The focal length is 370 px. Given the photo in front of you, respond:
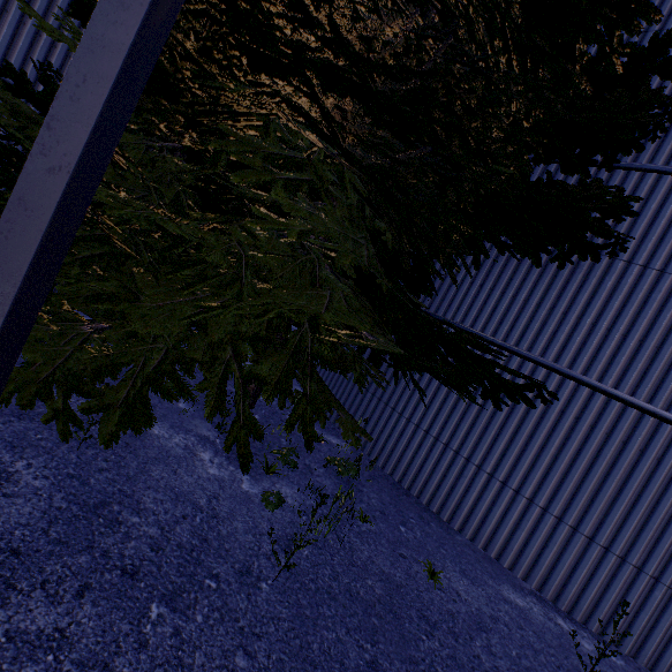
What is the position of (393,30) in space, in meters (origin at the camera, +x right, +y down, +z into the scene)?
(0.55, -2.93, 3.51)

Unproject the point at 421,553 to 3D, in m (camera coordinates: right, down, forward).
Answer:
(1.00, 2.56, 4.41)

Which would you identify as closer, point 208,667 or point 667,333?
point 208,667

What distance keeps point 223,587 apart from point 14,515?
1.41 metres

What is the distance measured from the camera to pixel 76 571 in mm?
2171

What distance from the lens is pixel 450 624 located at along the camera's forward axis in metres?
3.47

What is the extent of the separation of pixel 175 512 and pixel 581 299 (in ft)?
18.8

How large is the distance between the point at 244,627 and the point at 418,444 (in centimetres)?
431

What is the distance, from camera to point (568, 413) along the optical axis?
17.1 feet

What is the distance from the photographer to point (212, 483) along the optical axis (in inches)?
143

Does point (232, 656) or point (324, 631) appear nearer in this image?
point (232, 656)

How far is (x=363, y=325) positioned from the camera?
373 cm

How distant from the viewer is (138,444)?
3.63 meters

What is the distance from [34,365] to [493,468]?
562 centimetres

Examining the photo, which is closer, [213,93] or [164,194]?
[213,93]

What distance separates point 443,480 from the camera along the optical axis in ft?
19.2

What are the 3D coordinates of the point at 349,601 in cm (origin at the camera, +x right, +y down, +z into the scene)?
(11, 219, 309)

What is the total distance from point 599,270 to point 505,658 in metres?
4.85

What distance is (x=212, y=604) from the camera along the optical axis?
2.42 metres

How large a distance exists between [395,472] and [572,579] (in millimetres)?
2626

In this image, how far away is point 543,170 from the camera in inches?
242

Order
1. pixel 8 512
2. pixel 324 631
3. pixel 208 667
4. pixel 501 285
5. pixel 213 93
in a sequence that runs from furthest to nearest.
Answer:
pixel 501 285 > pixel 213 93 > pixel 324 631 > pixel 8 512 > pixel 208 667

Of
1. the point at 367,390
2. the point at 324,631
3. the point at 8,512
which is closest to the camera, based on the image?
the point at 8,512
